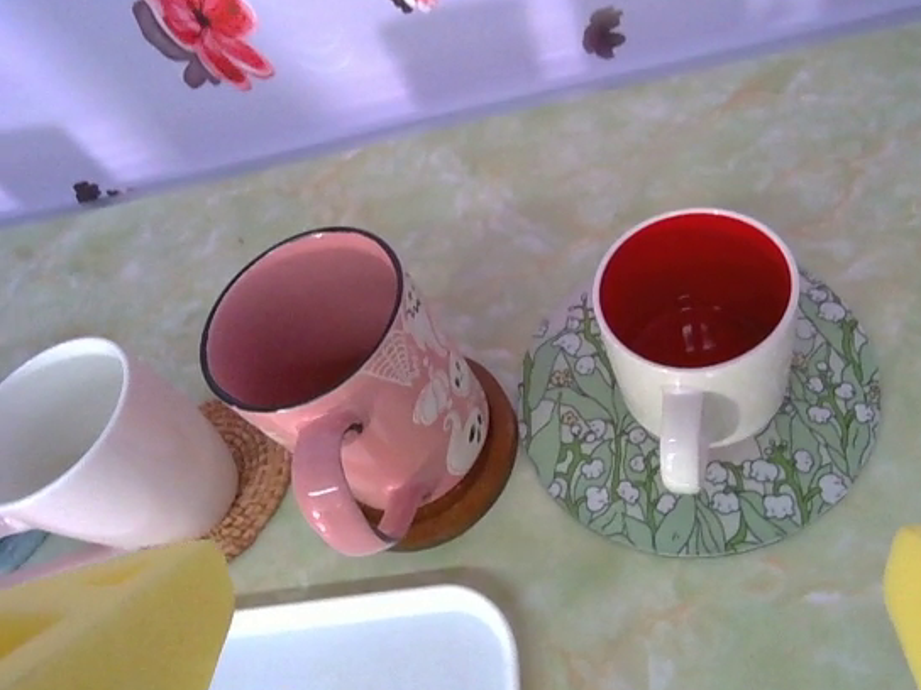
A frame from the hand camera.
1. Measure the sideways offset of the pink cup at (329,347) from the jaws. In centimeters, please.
Something like 10.3 centimeters left.
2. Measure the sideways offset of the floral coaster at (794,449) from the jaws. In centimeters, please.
Something like 11.5 centimeters right.
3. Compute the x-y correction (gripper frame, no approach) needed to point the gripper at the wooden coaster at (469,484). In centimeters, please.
Go 3.9 centimeters left and 14.3 centimeters down.
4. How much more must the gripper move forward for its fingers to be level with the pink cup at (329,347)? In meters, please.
Still 0.203 meters.
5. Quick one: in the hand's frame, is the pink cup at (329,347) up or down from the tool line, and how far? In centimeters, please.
It's 7.4 centimeters down.
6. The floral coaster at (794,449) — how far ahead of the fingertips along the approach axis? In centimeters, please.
Looks like 18.2 centimeters.
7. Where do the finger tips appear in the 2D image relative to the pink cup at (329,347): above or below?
In the 2D image, the finger tips are below the pink cup at (329,347).
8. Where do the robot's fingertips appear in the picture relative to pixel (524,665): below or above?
The robot's fingertips appear above pixel (524,665) in the picture.
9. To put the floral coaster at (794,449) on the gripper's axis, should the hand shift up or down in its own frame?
Go down.
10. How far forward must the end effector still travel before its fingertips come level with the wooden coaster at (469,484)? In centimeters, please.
18.9 centimeters along the approach axis.
